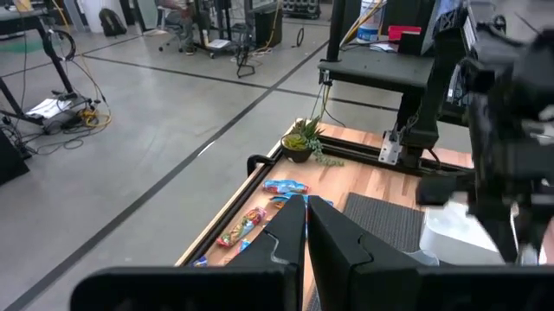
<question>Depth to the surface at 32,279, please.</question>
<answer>1.48 metres.</answer>
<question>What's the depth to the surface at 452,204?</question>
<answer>0.63 metres.</answer>
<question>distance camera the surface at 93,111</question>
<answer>2.90 metres.</answer>
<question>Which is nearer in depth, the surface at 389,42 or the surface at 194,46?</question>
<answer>The surface at 389,42.</answer>
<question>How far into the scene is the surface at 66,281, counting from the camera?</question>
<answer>1.46 metres.</answer>
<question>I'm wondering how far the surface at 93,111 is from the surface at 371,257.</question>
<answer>3.48 metres.</answer>
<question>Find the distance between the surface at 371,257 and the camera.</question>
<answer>0.06 metres.</answer>
